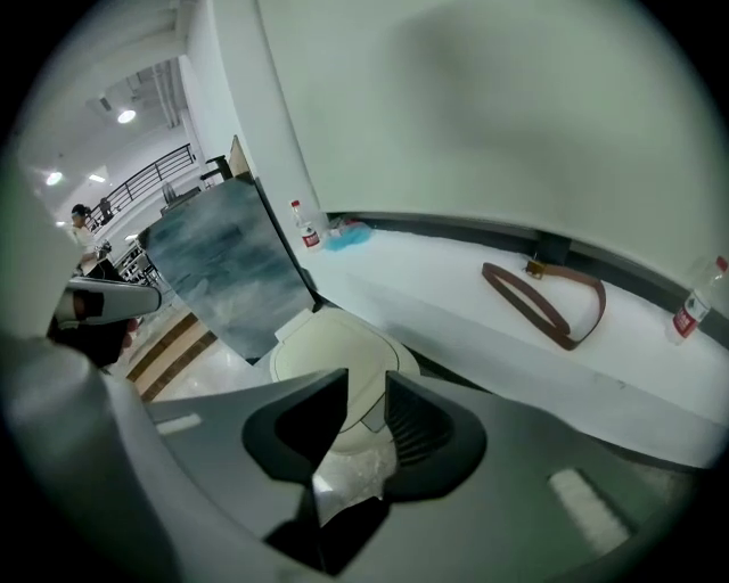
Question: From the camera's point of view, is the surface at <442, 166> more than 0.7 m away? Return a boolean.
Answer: false

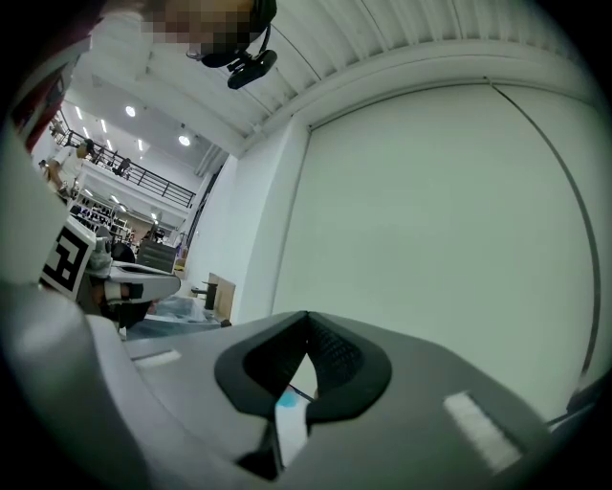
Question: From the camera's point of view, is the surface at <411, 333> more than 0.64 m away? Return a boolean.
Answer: false

